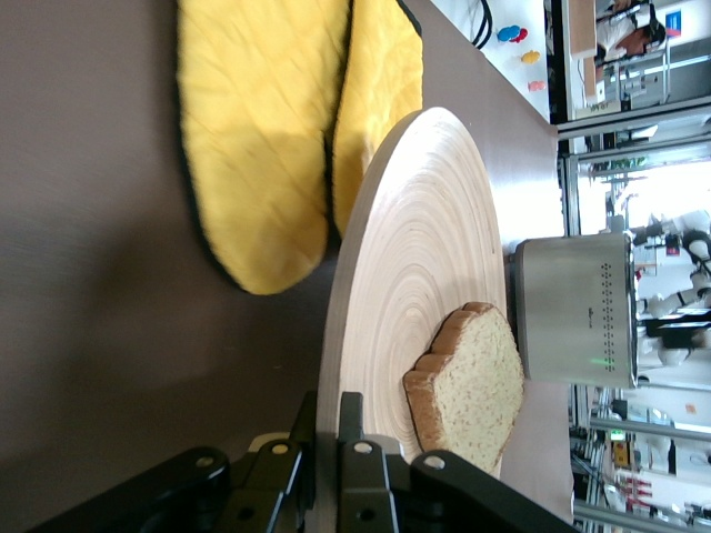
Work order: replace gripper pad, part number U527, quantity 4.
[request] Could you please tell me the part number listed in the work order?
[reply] U527
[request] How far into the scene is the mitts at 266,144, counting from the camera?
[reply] approx. 22.0 centimeters
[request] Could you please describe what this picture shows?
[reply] A sideways view from a gripper shows a slice of bread on a round wooden board, with yellow quilted mitts and a silver box-shaped appliance on a table in a lab-like room.
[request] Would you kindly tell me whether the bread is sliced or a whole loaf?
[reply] It is a single slice.
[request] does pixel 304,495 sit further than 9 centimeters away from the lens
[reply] yes
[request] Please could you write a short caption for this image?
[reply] A robot gripper reaches over a tabletop in a busy workspace.
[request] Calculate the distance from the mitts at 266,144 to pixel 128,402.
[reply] approx. 13.5 centimeters
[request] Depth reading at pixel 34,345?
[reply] approx. 14.6 centimeters
